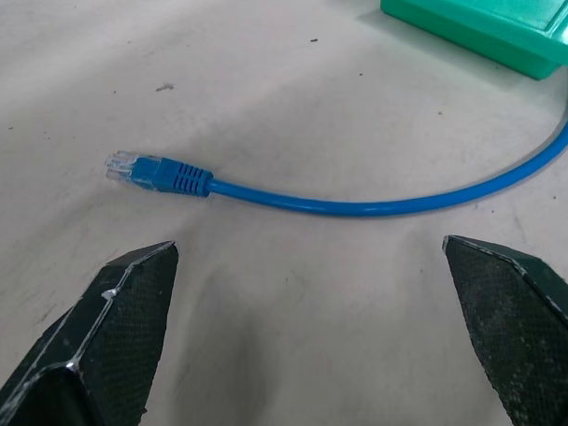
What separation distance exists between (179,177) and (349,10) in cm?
14.8

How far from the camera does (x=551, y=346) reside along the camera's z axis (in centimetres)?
6.3

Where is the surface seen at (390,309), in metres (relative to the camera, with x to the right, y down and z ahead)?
(0.031, 0.028, 0.109)

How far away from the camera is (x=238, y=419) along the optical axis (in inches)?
3.67

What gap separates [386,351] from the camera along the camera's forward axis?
0.102 meters

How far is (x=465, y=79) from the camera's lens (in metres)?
0.169

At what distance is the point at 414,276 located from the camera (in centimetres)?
11.4

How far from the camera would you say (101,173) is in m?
0.144

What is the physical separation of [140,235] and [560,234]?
14.0cm

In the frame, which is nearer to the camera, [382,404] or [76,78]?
[382,404]

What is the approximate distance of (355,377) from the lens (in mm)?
98

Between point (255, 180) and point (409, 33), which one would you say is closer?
point (255, 180)

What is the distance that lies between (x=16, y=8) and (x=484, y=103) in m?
0.282

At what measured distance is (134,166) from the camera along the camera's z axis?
139 mm

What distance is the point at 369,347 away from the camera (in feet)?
0.338

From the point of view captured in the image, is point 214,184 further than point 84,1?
No

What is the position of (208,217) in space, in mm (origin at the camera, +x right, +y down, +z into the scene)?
(-26, 1, 129)

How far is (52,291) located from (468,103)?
0.576 ft

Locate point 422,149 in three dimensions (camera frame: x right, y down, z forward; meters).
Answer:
(0.054, -0.025, 0.144)

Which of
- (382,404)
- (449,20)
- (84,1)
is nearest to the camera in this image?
(382,404)

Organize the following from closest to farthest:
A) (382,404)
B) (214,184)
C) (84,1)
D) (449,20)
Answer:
(382,404), (214,184), (449,20), (84,1)

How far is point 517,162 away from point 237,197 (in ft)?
0.347

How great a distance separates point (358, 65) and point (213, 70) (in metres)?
0.071
